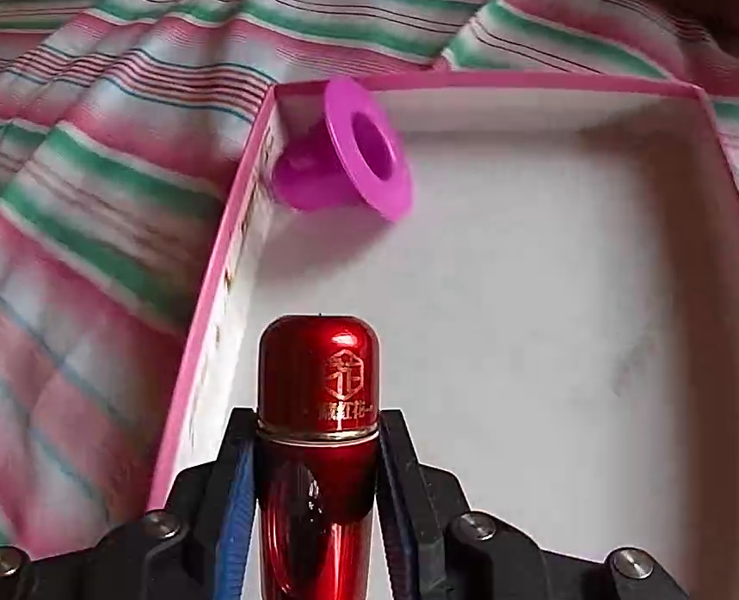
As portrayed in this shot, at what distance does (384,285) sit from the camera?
19.2 cm

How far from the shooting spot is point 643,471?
5.76 inches

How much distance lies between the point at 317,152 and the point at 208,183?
7.8 centimetres

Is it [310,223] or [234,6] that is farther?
[234,6]

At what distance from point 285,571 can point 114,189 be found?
0.223 meters

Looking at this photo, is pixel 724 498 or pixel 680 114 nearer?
pixel 724 498

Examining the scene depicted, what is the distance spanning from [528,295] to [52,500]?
0.650ft

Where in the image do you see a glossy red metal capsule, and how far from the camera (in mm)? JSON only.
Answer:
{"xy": [315, 457], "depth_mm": 99}

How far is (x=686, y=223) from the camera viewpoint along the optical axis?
17.8 centimetres

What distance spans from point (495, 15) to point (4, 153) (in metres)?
0.333

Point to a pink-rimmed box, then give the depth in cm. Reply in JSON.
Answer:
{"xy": [730, 199], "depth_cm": 15.6}

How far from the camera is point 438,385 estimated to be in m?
0.172

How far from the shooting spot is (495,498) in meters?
0.152

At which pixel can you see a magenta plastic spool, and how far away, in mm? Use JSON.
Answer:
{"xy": [347, 157], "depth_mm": 167}

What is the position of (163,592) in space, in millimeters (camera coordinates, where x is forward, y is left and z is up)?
(65, 29, -44)

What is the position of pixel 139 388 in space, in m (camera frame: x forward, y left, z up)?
(0.193, 0.090, -0.036)

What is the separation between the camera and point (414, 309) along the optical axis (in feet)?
0.611

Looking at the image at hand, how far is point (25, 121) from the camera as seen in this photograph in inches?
12.16

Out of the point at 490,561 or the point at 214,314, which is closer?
the point at 490,561

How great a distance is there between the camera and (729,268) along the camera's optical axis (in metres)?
0.156
